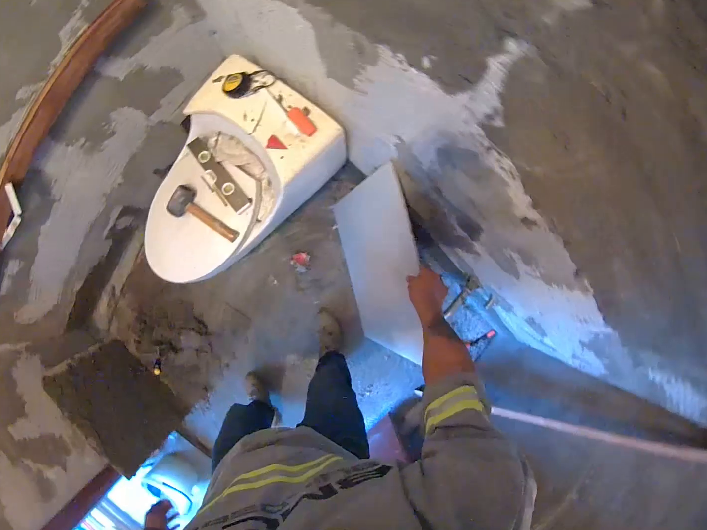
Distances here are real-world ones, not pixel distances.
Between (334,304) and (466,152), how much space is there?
0.938 meters

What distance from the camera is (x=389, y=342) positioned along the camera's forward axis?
3.358ft

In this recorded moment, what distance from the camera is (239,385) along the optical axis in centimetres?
128.0

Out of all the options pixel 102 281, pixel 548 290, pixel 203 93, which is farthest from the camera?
pixel 102 281

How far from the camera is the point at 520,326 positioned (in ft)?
3.325

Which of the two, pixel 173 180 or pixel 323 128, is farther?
pixel 173 180

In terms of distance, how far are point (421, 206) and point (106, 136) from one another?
1.108 meters

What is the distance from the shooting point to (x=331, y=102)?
28.94 inches

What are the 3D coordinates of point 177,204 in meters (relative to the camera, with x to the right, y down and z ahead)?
(-0.490, -0.172, 0.745)

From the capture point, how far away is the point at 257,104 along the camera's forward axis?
716 mm

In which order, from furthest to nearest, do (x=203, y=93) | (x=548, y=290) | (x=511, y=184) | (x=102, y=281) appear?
(x=102, y=281) → (x=203, y=93) → (x=548, y=290) → (x=511, y=184)

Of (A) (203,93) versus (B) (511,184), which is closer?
(B) (511,184)

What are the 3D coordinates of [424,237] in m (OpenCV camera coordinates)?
(0.266, -0.103, 1.120)

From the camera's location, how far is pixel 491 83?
318 mm

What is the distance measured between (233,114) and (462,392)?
0.827 metres

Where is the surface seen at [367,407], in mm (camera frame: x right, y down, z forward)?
(76, 681, 1356)

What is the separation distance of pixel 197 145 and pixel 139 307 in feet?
3.004

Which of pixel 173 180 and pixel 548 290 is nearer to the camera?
pixel 548 290

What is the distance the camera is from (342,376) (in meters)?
0.837

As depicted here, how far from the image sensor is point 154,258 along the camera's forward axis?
85.3 centimetres

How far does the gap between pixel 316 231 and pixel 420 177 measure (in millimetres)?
652

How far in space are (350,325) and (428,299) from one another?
0.766 metres

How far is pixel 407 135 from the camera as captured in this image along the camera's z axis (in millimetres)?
622
